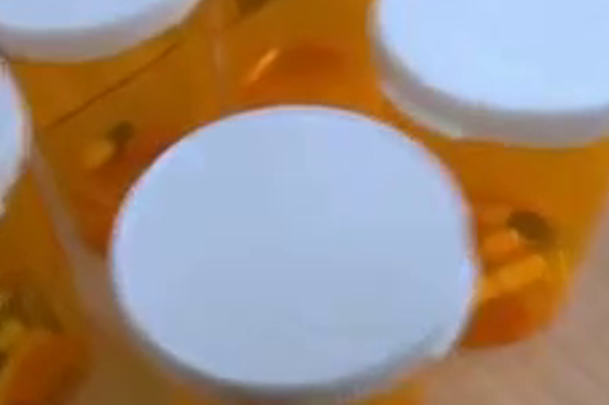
- will need to grip the white cap @ column 293, row 264, how wide is it
[inches]
- 1.8 inches.
- Estimate depth: the white cap @ column 293, row 264. [inches]
- 4.3 inches.
